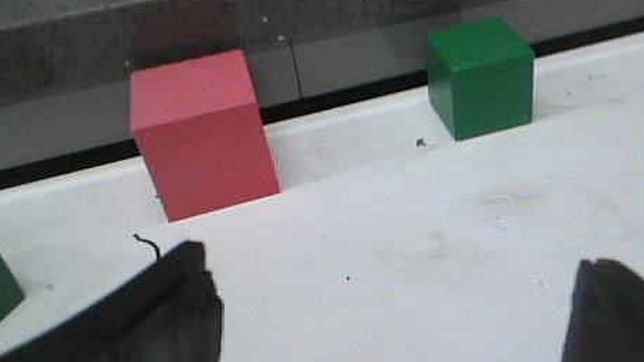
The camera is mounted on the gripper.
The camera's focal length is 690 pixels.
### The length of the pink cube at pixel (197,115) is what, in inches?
3.2 in

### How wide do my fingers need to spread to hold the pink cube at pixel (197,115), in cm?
5.8 cm

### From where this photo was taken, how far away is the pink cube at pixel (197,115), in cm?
33.2 cm

